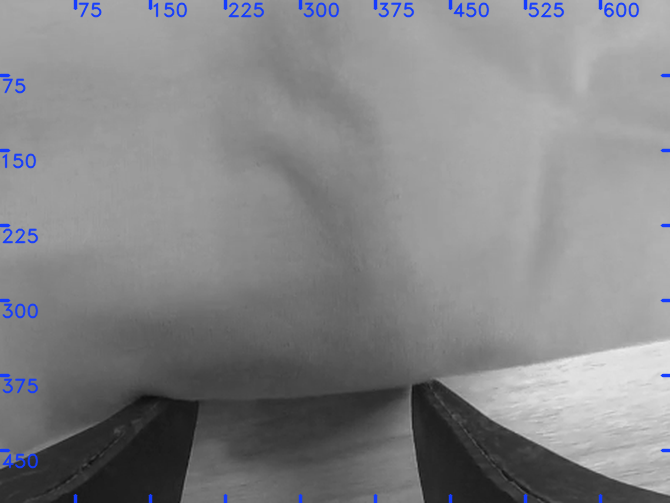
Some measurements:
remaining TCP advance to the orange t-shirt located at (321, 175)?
3.1 cm
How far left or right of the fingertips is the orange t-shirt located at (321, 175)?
0.5 cm right
